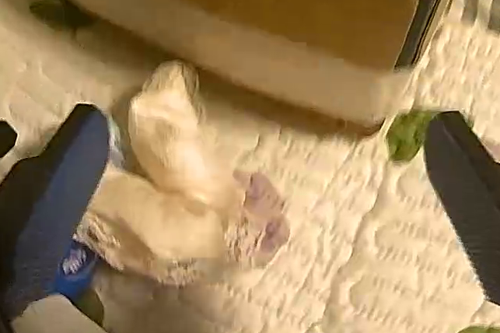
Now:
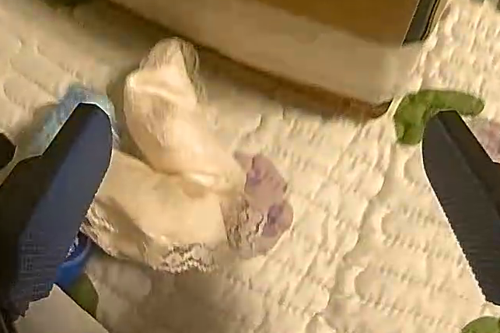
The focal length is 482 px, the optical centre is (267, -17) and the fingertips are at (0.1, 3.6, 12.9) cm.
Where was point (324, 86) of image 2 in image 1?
[319, 107]
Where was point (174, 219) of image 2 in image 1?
[176, 235]
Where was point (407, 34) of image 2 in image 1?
[397, 59]
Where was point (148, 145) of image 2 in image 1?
[151, 166]
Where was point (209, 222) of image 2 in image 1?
[210, 237]
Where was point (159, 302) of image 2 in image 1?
[163, 313]
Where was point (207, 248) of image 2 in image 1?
[208, 262]
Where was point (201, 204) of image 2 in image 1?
[202, 220]
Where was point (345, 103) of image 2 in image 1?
[339, 123]
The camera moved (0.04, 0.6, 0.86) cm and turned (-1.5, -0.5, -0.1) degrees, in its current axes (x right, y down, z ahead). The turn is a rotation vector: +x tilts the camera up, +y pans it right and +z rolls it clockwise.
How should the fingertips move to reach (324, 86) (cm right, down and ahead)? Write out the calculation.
Same point in image 1: (319, 107)
Lens distortion: small
Corrected for the turn = (319, 107) rotated by (1.5, 0.5, 0.1) degrees = (323, 94)
Parallax in y = 94 - 86 = 8 px, too small to triangulate
Depth by eye ≈ 19.5 cm
Right of the camera ≈ 2.4 cm
Down from the camera ≈ 4.3 cm
Offset = (right, down, depth) - fingertips = (2.4, 4.3, 19.5) - (0.1, 3.6, 12.9) = (2.3, 0.7, 6.6) cm
Between the fingers? no
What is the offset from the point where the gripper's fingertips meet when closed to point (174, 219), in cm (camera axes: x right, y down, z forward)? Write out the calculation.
Same point in image 1: (176, 235)
Lens distortion: too large to triangulate
Depth by eye ≈ 12.6 cm
Right of the camera ≈ -2.7 cm
Down from the camera ≈ 6.9 cm
Offset = (right, down, depth) - fingertips = (-2.7, 6.9, 12.6) - (0.1, 3.6, 12.9) = (-2.8, 3.3, -0.3) cm
Between the fingers? no
